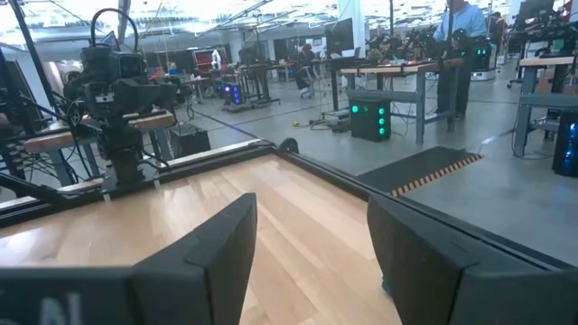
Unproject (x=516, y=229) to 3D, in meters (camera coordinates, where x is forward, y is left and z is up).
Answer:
(1.782, -1.404, -0.417)

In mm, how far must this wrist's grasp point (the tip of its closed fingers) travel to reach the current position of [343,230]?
345

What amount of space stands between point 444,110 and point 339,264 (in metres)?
4.101

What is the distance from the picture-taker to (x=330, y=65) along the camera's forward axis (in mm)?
4408

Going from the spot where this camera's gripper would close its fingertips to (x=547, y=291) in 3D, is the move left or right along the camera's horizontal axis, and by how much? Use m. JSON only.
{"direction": "right", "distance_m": 0.027}

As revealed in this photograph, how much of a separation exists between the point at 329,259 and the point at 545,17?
529.9 centimetres

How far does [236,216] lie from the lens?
86 mm

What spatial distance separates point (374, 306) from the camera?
0.972 ft

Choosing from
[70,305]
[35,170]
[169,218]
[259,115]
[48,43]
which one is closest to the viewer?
[70,305]

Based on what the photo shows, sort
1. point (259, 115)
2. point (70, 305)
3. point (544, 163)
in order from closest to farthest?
point (70, 305), point (544, 163), point (259, 115)

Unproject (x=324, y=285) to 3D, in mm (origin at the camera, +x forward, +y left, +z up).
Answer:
(333, -42, -141)

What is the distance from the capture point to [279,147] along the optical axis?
821mm

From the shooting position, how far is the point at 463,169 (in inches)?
106.84

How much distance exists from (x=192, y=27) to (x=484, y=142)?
185.85 inches

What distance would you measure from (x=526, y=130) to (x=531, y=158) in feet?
0.941

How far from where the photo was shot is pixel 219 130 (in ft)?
14.870

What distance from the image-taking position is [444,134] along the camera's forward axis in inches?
143.14

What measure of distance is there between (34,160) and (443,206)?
2.718 metres

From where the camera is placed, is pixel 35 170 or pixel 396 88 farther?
pixel 396 88

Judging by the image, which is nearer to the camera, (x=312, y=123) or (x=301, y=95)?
(x=312, y=123)

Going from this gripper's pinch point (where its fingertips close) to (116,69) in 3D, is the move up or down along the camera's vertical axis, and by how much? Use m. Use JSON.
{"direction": "up", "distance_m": 0.194}

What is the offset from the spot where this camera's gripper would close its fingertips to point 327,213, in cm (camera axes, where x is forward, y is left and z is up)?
(38.0, -5.5, -6.7)

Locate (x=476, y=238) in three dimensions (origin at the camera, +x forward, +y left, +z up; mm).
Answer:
(354, -230, -94)

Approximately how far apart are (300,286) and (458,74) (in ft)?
13.886

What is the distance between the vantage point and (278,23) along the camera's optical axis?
525.5cm

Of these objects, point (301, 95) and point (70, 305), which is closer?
point (70, 305)

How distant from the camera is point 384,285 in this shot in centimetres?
31.8
